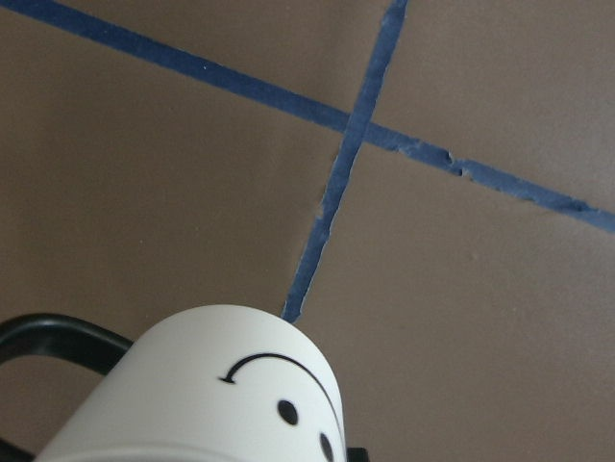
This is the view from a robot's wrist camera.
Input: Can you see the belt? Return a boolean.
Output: False
Input: Any mug in view? Return a boolean.
Output: True
Input: How much distance separates the camera from the point at [247, 76]?
Output: About 8.1 inches.
Input: Say how far the point at [282, 48] is from the point at [468, 129].
Output: About 3.9 inches.
